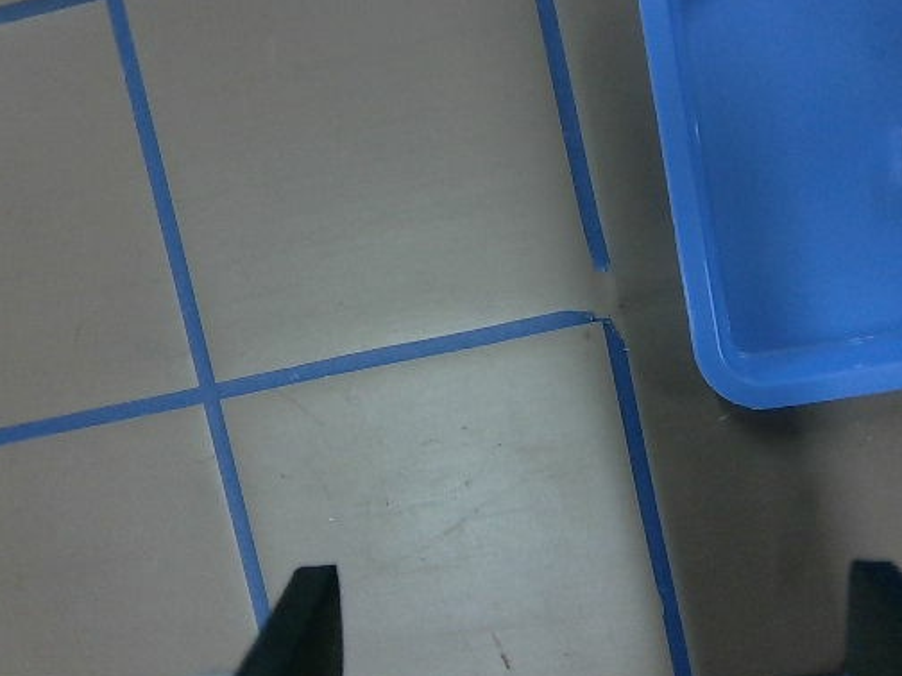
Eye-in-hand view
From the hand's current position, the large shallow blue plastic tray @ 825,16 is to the right.
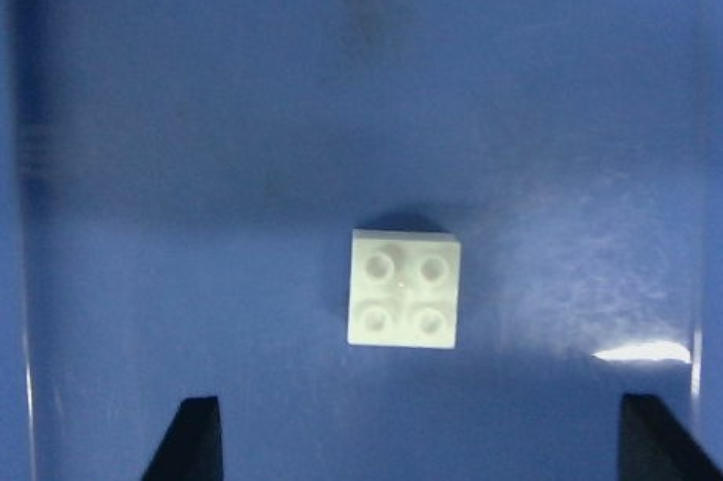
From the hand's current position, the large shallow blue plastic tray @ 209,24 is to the left.
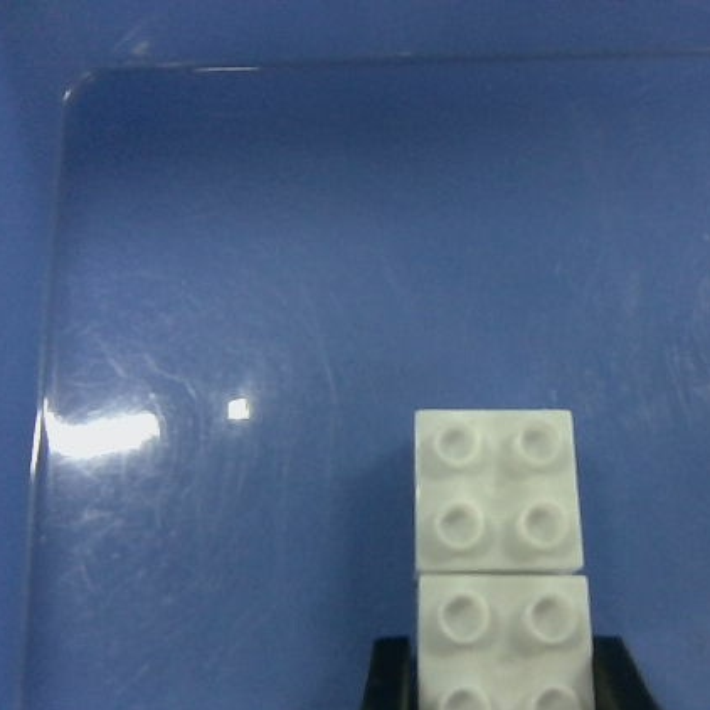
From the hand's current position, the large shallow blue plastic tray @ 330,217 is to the left.
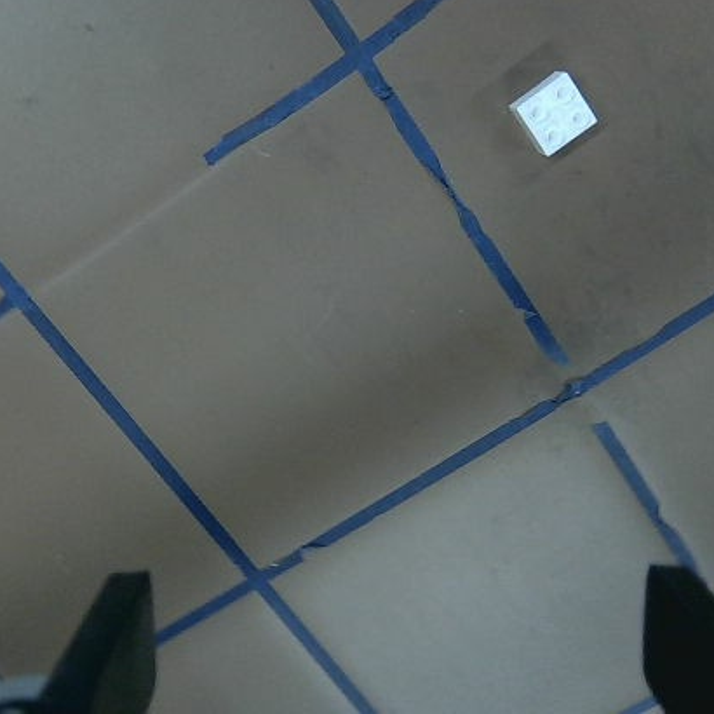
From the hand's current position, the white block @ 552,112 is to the right.
